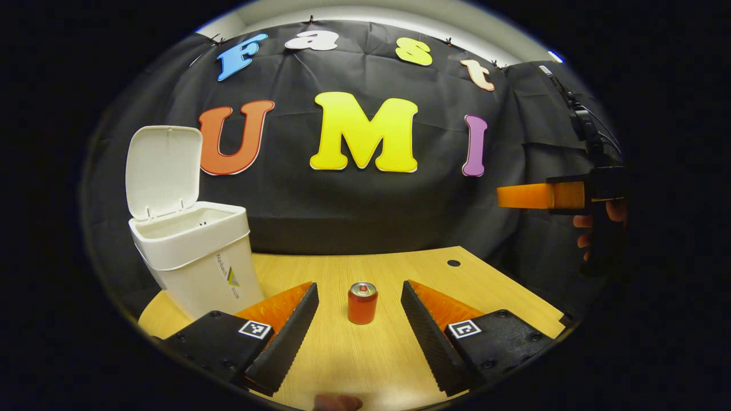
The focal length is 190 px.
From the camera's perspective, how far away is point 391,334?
0.298 meters

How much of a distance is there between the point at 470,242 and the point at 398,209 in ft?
1.363

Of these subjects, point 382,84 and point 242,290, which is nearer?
point 242,290

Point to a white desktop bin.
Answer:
[197,260]

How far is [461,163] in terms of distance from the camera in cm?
59.0

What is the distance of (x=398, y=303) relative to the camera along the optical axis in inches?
15.90

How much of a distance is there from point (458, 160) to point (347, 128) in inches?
16.23

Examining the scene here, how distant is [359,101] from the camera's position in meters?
0.488

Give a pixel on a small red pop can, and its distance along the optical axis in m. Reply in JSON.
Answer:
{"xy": [362, 302], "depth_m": 0.305}

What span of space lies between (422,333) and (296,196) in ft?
1.725

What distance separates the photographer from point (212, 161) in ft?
1.429

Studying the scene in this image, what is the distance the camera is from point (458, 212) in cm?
64.9

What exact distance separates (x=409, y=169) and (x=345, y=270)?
41.9 cm

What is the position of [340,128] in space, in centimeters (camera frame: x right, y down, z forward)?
(-7.5, -28.0, 50.0)

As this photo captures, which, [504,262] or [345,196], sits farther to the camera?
[504,262]

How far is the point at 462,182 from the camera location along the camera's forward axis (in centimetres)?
61.4

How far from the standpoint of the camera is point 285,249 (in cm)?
58.7

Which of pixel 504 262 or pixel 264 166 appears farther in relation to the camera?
pixel 504 262

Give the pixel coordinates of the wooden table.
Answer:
(388,354)

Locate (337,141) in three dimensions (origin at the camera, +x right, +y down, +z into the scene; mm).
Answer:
(-81, -235, 508)
